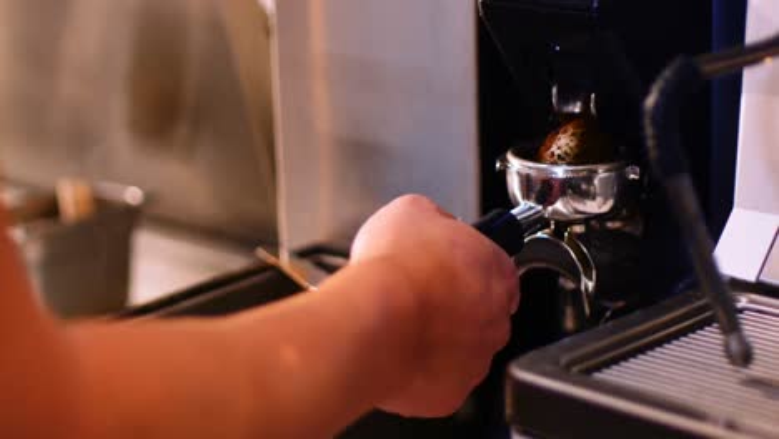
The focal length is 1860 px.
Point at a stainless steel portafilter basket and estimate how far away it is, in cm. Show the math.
Position in the image: (568, 187)
Endpoints: (506, 182), (628, 192)
Apparent size = sqrt((628 - 506)**2 + (192 - 182)**2) = 122 px
True size ~ 6.7 cm
Distance = focal length * true size / apparent size = 1860 * 6.7 / 122 = 102.1 cm
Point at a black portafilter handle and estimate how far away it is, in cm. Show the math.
Position in the image: (510, 226)
Endpoints: (481, 233), (541, 220)
Apparent size = sqrt((541 - 481)**2 + (233 - 220)**2) = 61 px
True size ~ 3.3 cm
Distance = focal length * true size / apparent size = 1860 * 3.3 / 61 = 100.6 cm
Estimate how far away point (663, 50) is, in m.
1.013
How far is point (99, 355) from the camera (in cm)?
78.0
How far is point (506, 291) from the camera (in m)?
0.955
